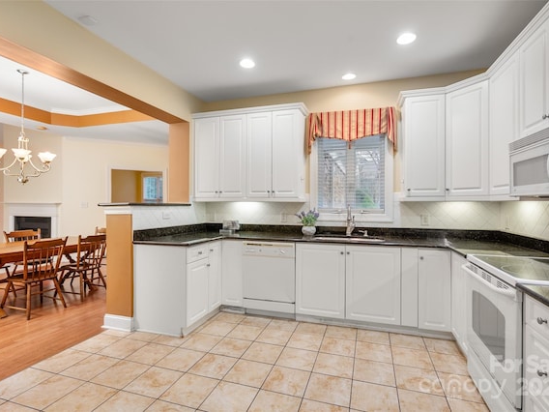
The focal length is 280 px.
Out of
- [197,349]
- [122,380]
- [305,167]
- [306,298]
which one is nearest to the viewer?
[122,380]

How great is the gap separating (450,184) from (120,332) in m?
3.69

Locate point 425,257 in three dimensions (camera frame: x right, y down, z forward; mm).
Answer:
(1442, 493, 2663)

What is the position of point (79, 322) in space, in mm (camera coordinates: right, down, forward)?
(-2176, 1303, 3211)

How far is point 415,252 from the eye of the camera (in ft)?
8.83

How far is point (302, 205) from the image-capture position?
12.2 feet

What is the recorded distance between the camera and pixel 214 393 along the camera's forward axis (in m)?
1.97

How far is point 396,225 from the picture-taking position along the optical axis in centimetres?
334

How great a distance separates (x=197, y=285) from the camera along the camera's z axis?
294 cm

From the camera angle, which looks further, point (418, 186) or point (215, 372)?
point (418, 186)

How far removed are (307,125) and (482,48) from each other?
191 centimetres

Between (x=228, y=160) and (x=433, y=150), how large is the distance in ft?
7.79

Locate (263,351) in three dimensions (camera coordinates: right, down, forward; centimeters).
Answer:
(-10, 129, 251)

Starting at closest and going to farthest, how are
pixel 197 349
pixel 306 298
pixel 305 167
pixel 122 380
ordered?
pixel 122 380, pixel 197 349, pixel 306 298, pixel 305 167

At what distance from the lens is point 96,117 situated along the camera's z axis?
5068mm

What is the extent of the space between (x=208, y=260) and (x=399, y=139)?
2617mm

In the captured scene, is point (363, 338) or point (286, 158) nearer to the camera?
point (363, 338)

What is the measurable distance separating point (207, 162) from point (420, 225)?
109 inches

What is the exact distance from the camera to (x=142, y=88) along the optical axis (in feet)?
10.0

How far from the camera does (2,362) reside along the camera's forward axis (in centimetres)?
239

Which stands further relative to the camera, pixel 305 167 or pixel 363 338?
pixel 305 167

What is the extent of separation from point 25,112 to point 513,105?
6372 mm

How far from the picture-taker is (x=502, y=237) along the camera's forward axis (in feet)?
9.47
